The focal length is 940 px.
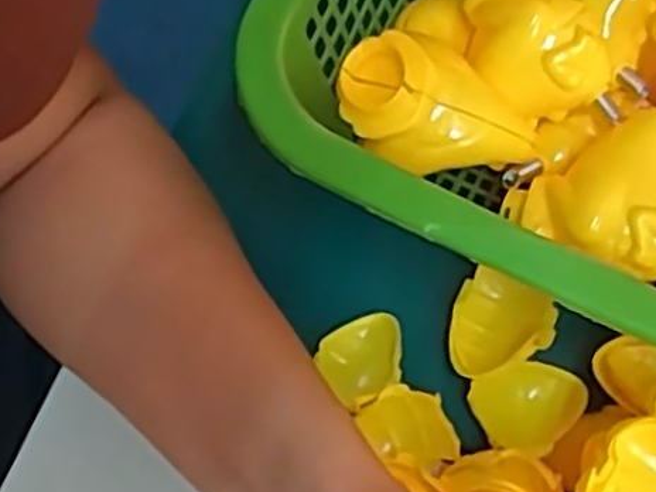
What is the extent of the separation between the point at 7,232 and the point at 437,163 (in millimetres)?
156

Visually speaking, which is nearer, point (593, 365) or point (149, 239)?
point (149, 239)

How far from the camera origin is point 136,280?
317 millimetres

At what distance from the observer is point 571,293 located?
0.286 metres

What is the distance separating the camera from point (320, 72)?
13.81 inches

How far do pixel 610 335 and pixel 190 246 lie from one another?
0.165 metres

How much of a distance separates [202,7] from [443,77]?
1146 mm

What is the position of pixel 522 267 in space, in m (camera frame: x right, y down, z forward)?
(0.060, 0.007, 0.290)

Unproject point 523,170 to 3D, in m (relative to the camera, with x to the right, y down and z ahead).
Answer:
(0.073, -0.028, 0.351)

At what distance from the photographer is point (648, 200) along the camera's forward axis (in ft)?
1.019

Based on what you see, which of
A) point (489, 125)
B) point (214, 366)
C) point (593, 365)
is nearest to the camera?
point (214, 366)

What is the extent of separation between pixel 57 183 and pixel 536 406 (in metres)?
0.199

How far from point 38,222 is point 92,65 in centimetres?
6.6

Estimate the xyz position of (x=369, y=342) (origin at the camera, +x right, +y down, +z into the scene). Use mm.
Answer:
(17, 39, 379)

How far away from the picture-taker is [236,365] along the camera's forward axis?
29.3 centimetres

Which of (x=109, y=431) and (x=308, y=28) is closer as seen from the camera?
(x=308, y=28)

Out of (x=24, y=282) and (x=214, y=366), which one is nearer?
(x=214, y=366)

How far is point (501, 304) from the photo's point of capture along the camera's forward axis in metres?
0.375

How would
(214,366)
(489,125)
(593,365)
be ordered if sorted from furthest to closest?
(593,365), (489,125), (214,366)

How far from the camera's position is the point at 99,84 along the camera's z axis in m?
0.360

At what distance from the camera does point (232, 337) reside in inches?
11.82

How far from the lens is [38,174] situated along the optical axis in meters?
0.340

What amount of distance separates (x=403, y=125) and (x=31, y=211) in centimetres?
13.4
